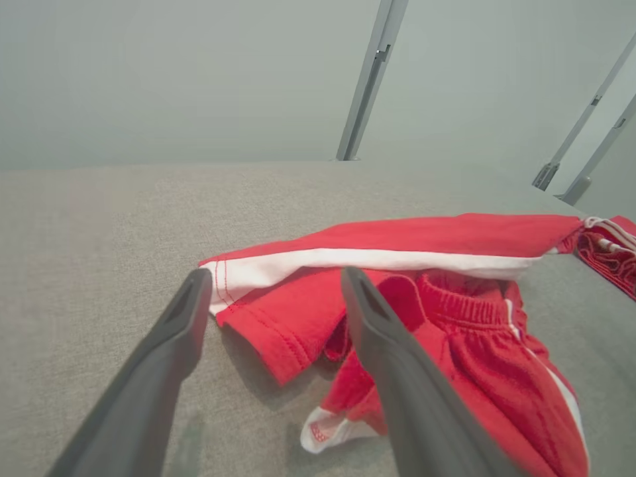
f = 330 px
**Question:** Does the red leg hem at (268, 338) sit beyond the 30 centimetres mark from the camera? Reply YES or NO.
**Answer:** NO

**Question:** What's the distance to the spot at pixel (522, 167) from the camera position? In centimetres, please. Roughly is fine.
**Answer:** 122 centimetres

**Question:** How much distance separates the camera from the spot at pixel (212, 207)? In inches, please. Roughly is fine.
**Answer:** 12 inches

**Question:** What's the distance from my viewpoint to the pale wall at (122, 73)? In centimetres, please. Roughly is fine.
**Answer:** 48 centimetres

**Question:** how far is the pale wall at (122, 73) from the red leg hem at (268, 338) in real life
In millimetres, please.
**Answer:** 534 millimetres

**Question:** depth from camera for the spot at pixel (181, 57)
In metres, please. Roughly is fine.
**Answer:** 0.51 metres

